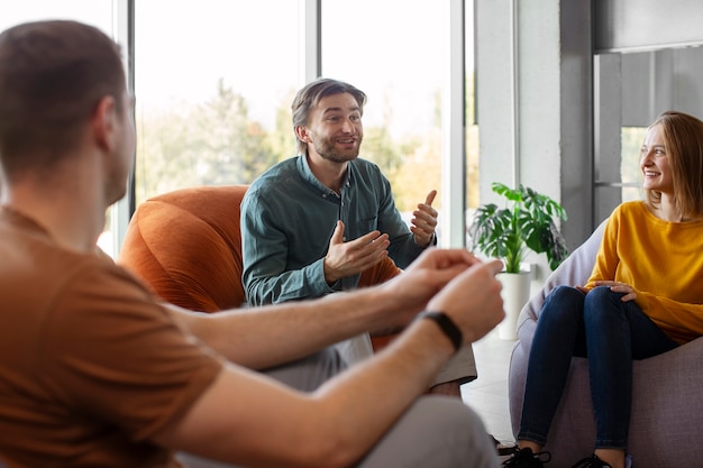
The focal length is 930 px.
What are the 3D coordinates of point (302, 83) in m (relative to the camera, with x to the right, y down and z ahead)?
(-0.28, -0.86, 5.32)

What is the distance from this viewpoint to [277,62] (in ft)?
17.2

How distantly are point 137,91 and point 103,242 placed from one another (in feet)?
2.45

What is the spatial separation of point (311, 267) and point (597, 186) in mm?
3660

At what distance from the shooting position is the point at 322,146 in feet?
10.6

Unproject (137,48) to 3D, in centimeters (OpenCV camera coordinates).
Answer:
(-103, -89, 448)

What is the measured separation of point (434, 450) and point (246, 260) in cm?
184

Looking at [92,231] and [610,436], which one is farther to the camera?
[610,436]

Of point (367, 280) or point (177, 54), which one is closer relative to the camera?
point (367, 280)

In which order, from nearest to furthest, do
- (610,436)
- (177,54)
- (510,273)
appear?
(610,436) < (177,54) < (510,273)

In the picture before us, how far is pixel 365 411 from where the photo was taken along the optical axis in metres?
1.21

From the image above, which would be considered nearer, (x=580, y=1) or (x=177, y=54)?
(x=177, y=54)

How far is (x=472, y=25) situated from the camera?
251 inches

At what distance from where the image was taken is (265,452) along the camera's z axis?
112 cm

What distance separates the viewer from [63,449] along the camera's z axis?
1131 mm

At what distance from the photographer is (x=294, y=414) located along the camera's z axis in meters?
1.14

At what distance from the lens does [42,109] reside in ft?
3.85

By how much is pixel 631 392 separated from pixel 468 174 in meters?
3.82

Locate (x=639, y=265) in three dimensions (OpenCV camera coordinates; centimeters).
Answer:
(94, 10, 306)

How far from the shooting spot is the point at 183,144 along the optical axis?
16.1 ft

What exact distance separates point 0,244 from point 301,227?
2.02m

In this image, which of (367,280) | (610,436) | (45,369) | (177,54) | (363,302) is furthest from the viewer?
(177,54)

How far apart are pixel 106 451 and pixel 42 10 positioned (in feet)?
10.9
